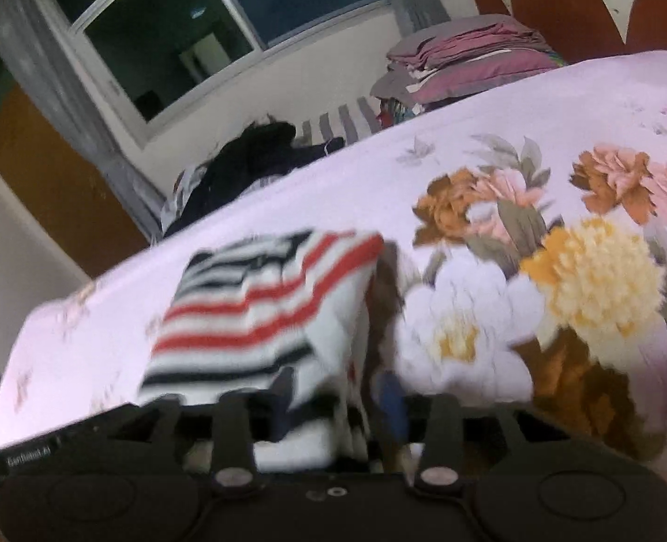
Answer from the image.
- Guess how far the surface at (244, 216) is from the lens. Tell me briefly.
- Around 51.2 centimeters.
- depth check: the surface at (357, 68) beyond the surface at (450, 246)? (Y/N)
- Y
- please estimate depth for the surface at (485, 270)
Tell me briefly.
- Around 25.2 centimeters.
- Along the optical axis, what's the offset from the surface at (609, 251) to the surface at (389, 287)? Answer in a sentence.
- It's 8.7 centimeters farther away.
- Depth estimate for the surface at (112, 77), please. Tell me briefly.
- About 151.7 centimeters from the camera.
